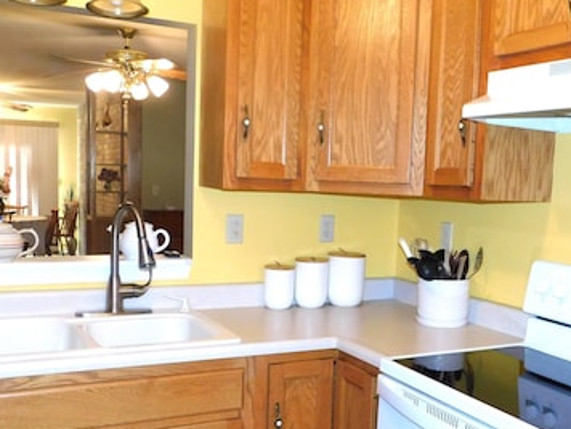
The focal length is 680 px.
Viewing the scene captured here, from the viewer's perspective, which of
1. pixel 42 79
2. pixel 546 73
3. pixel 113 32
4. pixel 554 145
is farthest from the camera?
pixel 42 79

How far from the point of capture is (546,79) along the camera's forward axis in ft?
5.69

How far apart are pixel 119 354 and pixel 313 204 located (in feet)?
3.59

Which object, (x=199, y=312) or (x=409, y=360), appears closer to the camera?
(x=409, y=360)

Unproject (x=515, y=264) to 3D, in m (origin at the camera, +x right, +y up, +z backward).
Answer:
(0.77, -0.17, -2.21)

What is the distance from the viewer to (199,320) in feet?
7.50

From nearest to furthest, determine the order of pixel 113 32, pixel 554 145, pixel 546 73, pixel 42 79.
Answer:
pixel 546 73 → pixel 554 145 → pixel 113 32 → pixel 42 79

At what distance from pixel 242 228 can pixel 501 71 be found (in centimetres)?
112

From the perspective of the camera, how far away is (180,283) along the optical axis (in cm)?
250

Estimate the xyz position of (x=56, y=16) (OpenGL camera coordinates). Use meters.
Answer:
(-1.03, 0.89, -3.29)

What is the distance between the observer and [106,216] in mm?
5060

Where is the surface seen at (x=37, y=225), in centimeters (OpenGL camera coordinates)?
(-172, -9, -499)

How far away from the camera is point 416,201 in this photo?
9.02 feet

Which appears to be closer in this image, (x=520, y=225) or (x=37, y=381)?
(x=37, y=381)

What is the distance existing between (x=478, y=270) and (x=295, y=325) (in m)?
0.68

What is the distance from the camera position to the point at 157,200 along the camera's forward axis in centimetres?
417

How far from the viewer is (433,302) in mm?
2266

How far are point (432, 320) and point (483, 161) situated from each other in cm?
61

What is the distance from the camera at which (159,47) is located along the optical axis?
3.21 m

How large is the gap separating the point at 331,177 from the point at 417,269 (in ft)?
1.42

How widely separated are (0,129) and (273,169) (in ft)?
12.1

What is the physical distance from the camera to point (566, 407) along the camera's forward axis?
58.4 inches

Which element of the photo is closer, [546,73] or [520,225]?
[546,73]
